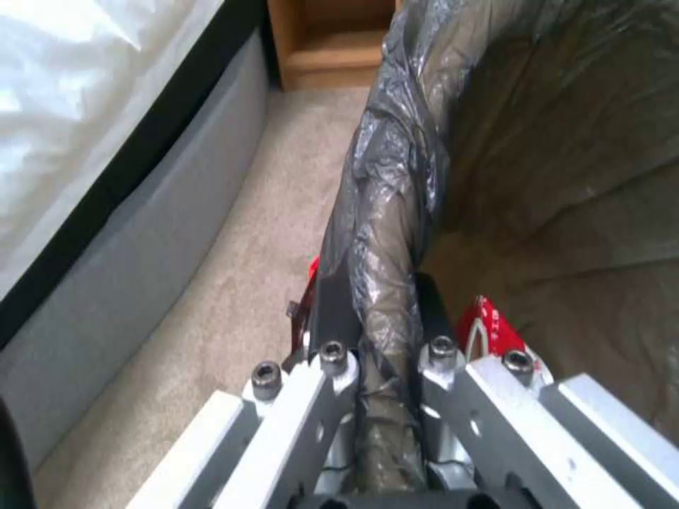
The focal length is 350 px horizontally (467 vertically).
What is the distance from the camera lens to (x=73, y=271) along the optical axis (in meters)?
0.49

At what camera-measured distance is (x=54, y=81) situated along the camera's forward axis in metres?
0.42

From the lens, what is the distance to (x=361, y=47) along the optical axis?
115.4 cm

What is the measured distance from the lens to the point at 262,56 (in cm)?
99.2

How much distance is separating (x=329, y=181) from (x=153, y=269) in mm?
436

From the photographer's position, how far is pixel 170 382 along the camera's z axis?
0.64 metres

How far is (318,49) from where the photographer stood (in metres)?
1.20

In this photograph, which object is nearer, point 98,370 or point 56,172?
point 56,172

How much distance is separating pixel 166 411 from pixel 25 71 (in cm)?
43.0

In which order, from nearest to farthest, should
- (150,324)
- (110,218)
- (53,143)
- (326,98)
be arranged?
(53,143) < (110,218) < (150,324) < (326,98)

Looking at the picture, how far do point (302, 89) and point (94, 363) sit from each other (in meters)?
0.86

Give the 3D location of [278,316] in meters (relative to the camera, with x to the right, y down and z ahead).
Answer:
(-0.117, 0.086, 0.686)

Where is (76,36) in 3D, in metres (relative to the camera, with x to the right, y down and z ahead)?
(-0.333, -0.213, 0.437)

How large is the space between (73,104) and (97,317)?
0.25 metres

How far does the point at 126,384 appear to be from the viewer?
65.0 centimetres

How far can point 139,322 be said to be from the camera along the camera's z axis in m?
0.65

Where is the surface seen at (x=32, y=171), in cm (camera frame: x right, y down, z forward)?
(-36.6, -7.9, 41.1)

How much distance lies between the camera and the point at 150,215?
0.60m

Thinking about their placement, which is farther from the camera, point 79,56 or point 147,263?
point 147,263

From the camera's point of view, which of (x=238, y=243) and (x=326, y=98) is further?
(x=326, y=98)

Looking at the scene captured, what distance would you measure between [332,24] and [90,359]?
3.727 ft

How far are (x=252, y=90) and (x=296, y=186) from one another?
0.761 ft

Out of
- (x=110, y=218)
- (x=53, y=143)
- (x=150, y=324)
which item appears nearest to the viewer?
(x=53, y=143)
